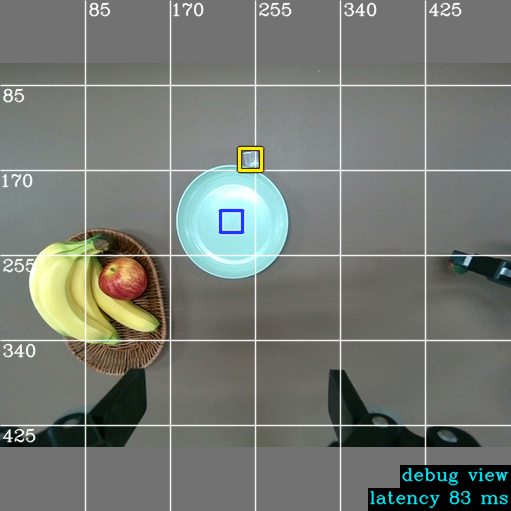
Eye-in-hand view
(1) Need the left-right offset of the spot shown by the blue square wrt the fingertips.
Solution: Left 37mm
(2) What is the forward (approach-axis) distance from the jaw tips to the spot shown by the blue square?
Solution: Approximately 402mm
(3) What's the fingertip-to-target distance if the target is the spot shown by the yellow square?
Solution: Approximately 445mm
